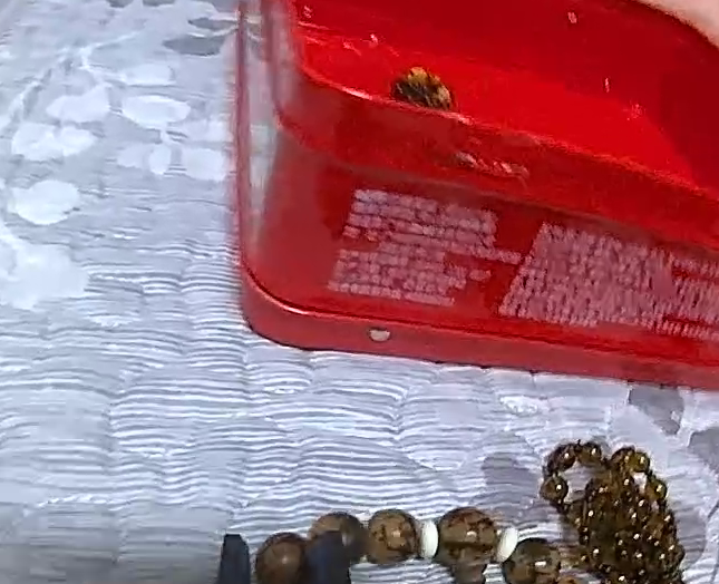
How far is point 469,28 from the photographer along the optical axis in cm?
34.4

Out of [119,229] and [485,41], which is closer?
[119,229]

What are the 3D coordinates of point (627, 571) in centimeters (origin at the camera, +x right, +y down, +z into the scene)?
(6.2, 6.0, 13.6)

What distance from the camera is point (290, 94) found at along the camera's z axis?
0.443ft

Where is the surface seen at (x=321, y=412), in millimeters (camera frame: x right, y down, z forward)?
(-9, 28, 155)

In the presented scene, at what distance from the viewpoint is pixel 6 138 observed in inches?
7.87

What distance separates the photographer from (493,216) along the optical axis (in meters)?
0.147

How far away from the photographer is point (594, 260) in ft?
0.524

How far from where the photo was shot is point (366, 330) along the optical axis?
16.6 centimetres

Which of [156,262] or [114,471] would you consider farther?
[156,262]

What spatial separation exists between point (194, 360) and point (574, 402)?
102 mm

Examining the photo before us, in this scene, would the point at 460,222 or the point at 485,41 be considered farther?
the point at 485,41

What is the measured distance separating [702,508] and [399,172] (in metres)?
0.124

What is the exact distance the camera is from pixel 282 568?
116mm

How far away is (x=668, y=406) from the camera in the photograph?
7.67 inches

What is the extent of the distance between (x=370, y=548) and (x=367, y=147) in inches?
3.09

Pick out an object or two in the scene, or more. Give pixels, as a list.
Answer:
- large-bead bracelet (437, 536)

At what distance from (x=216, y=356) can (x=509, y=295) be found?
7.2cm
